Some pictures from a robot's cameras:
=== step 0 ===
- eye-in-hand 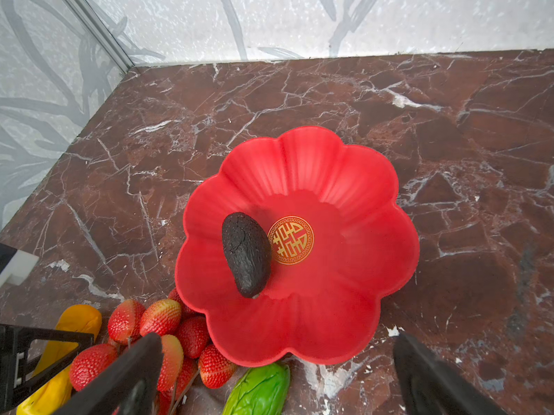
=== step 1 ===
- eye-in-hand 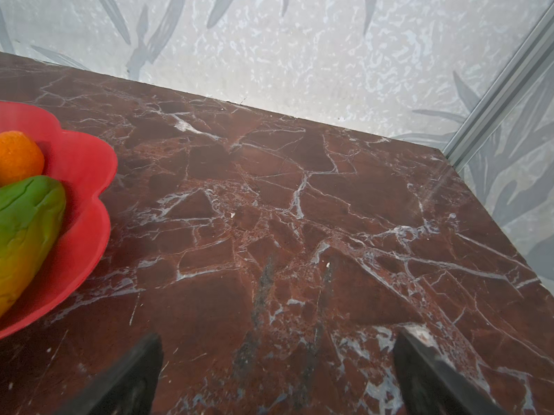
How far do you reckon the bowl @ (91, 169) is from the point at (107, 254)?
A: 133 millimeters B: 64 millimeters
B: 64 millimeters
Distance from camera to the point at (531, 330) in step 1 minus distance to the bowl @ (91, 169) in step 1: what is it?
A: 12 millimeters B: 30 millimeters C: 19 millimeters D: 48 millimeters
B: 30 millimeters
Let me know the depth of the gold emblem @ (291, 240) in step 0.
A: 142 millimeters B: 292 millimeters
B: 292 millimeters
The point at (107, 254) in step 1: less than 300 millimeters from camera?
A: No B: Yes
B: Yes
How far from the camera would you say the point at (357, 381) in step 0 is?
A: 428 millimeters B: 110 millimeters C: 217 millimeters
C: 217 millimeters
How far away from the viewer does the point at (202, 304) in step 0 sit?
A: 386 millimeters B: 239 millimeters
B: 239 millimeters
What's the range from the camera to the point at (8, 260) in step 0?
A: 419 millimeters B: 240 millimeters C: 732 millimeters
B: 240 millimeters
